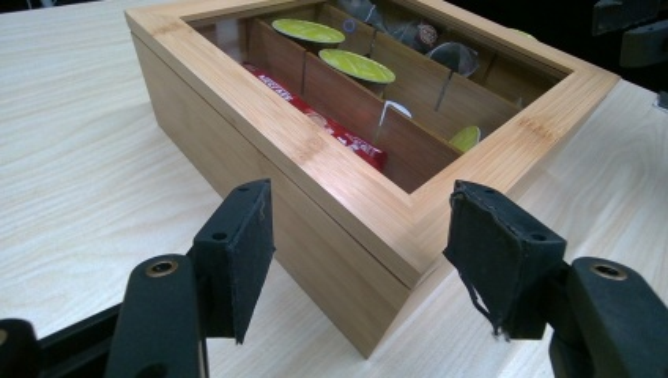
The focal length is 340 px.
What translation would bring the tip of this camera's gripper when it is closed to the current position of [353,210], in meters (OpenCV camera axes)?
(-0.003, 0.000, 0.008)

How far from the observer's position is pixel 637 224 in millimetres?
258

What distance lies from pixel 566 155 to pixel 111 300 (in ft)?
1.19

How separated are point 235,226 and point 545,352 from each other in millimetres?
191

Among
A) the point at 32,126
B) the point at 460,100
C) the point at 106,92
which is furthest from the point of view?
the point at 106,92

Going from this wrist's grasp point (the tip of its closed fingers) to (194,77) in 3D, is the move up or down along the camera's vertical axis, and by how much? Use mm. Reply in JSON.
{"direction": "up", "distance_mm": 63}

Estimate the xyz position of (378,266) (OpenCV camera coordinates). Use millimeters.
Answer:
(16, 28, 123)

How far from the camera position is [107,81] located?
0.30 metres

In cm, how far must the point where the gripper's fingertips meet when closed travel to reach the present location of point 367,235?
1.1

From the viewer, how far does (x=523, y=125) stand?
0.17 meters

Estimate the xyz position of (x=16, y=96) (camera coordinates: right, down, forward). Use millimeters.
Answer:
(-252, -73, 270)

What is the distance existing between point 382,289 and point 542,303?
6.4 cm

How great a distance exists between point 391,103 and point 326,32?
0.10m

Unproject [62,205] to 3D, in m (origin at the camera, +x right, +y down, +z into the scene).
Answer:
(-0.167, 0.010, 0.208)

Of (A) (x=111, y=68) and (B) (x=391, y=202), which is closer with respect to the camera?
(B) (x=391, y=202)

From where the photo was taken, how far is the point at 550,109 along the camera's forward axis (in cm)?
18.5

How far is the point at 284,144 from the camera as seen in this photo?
14.1 centimetres

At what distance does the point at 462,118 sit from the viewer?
23.4cm

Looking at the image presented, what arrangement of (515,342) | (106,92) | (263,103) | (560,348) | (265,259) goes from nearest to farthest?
(560,348) → (265,259) → (263,103) → (515,342) → (106,92)

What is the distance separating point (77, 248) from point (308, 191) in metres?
0.15

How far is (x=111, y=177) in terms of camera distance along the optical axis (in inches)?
8.96

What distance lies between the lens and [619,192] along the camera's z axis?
0.28m

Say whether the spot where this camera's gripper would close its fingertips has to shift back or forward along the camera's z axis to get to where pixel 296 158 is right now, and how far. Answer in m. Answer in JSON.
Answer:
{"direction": "forward", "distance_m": 0.023}

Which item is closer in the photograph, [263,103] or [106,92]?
[263,103]

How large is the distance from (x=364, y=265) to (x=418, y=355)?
3.08 inches

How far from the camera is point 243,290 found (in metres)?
0.08

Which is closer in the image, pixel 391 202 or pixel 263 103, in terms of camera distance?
pixel 391 202
